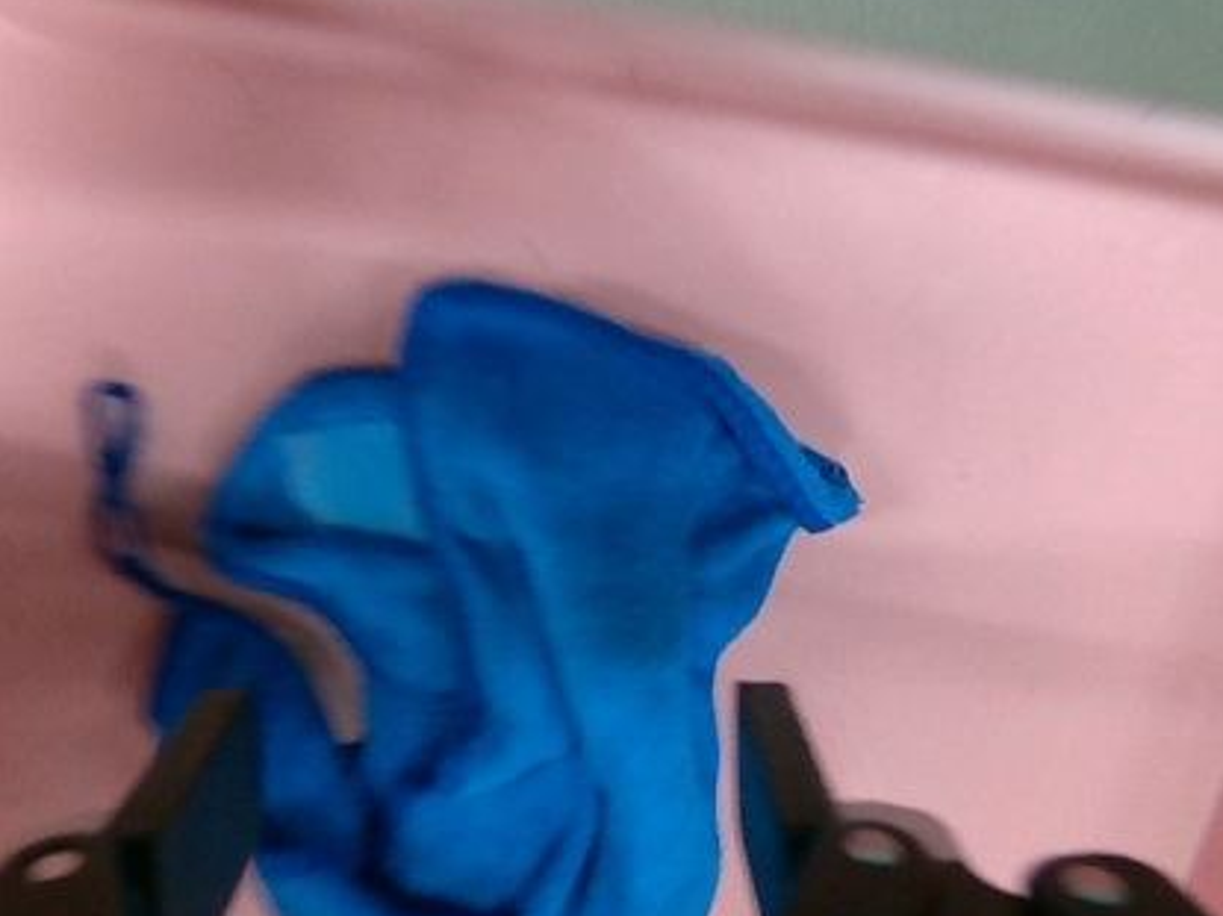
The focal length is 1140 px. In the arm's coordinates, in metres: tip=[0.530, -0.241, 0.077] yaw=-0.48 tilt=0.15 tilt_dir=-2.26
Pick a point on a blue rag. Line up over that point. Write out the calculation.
Blue rag: at (540, 519)
Where the gripper would land: (515, 575)
Offset right in the image ≈ 0.005 m
Offset up in the image ≈ 0.012 m
Image right, in the arm's axes = (cos(yaw), sin(yaw)) = (cos(-0.48), sin(-0.48)) = (0.887, -0.462)
Image up, in the arm's axes = (-sin(yaw), cos(yaw)) = (0.462, 0.887)
Move = offset right * image right + offset up * image up = 0.005 * (0.887, -0.462) + 0.012 * (0.462, 0.887) = (0.010, 0.008) m
New position = tip + move = (0.530, -0.241) + (0.010, 0.008) = (0.540, -0.233) m
Length of the move = sqrt(0.010^2 + 0.008^2) = 0.013 m
Lined up to begin with (within 0.02 m)? 0.013 < 0.02, so yes
